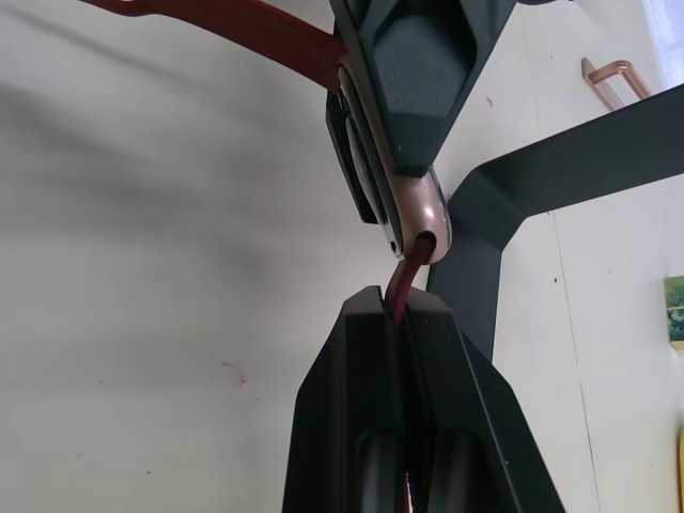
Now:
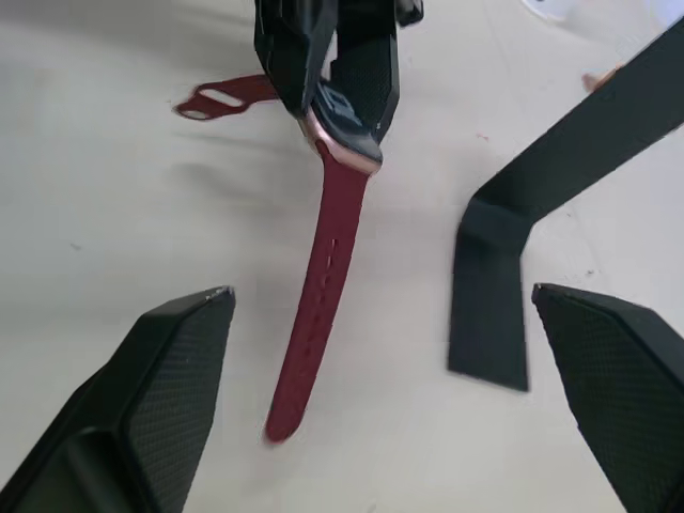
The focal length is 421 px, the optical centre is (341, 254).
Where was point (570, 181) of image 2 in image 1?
[589, 182]
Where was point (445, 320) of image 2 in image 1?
hidden
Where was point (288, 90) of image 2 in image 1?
moved
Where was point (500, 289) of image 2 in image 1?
[479, 286]
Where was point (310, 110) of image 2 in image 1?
moved
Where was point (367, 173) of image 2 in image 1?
moved
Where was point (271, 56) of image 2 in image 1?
moved
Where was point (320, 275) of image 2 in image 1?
moved
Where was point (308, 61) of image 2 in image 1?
moved
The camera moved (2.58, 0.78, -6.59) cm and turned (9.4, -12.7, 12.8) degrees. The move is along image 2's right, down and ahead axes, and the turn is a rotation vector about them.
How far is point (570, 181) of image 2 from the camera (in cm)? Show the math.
Match in image 1: (589, 182)
Lens distortion: small
Corrected for the turn = (589, 182) rotated by (-9.4, 12.7, -12.8) degrees = (706, 173)
Shift in x = 706 - 570 = 136 px
Pixels from centre = 706 - 341 = 365 px
Depth = (focal length * move right - pixels from centre * move ahead) / shift = (421 * 2.58 - 365 * (-6.59)) / 136 = (1086.18 - (-2405.35)) / 136 = 3491.53 / 136 = 25.7 cm
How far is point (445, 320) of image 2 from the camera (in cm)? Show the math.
Match in image 1: hidden, so can't triangulate
Depth ~ 24.1 cm
